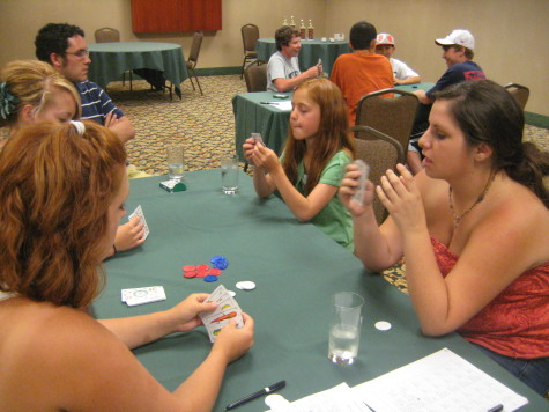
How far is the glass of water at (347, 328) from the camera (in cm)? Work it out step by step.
Edges: (349, 291), (341, 365)
Physical span ≈ 17.0 cm
Apparent span = √((349 - 341)² + (365 - 291)²) = 74 px
Focal length ≈ 490 px
Distance from the camera = focal length · physical span / apparent span = 490 · 17.0 / 74 = 112.6 cm
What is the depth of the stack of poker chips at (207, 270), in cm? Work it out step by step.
Edges: (183, 277), (228, 263)
Physical span ≈ 14.4 cm
Apparent span = √((228 - 183)² + (277 - 263)²) = 47 px
Distance from the camera = focal length · physical span / apparent span = 490 · 14.4 / 47 = 150.1 cm
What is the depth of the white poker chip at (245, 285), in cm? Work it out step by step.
Edges: (235, 285), (256, 285)
Physical span ≈ 6.2 cm
Apparent span = 256 - 235 = 21 px
Distance from the camera = focal length · physical span / apparent span = 490 · 6.2 / 21 = 144.7 cm
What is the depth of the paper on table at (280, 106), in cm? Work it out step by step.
Edges: (269, 105), (292, 105)
Physical span ≈ 18.9 cm
Apparent span = 292 - 269 = 23 px
Distance from the camera = focal length · physical span / apparent span = 490 · 18.9 / 23 = 402.7 cm
